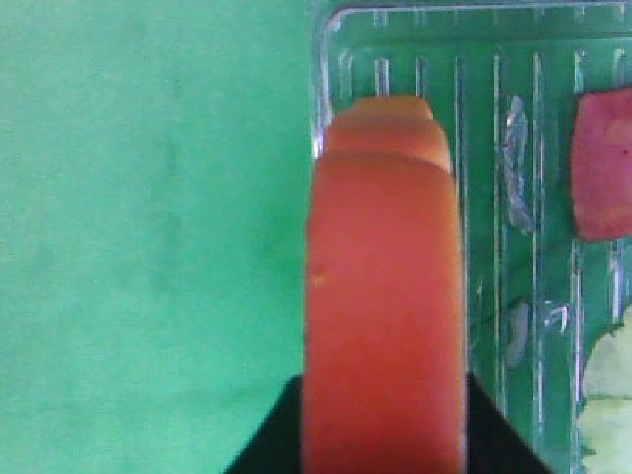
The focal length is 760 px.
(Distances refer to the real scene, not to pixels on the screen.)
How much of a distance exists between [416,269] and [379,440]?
1.9 cm

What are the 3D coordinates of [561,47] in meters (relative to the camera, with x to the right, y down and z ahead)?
(0.068, -0.053, 0.206)

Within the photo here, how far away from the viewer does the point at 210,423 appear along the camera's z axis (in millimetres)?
232

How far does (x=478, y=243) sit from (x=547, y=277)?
2.3 centimetres

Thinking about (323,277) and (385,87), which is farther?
(385,87)

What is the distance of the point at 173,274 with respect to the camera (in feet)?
0.73

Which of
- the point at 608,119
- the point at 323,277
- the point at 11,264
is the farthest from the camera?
the point at 11,264

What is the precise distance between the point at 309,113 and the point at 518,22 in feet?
0.21

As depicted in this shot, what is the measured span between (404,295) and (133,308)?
6.16 inches

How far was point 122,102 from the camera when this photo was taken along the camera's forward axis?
0.708 feet

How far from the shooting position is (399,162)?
9.0 cm

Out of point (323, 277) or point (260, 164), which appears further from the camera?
point (260, 164)

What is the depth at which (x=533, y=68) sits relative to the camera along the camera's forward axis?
0.21 meters

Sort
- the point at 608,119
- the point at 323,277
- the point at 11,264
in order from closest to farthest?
the point at 323,277 < the point at 608,119 < the point at 11,264

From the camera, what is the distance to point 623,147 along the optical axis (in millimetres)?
205

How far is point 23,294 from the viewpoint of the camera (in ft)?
0.74

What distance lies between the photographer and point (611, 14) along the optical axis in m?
0.20

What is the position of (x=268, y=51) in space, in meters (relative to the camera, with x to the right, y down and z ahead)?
(-0.013, -0.051, 0.211)

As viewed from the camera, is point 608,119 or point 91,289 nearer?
point 608,119

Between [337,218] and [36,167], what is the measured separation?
0.16m

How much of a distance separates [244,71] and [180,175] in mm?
34

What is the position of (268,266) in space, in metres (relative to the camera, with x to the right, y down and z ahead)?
(-0.014, 0.008, 0.222)

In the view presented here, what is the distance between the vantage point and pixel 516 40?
0.678 feet
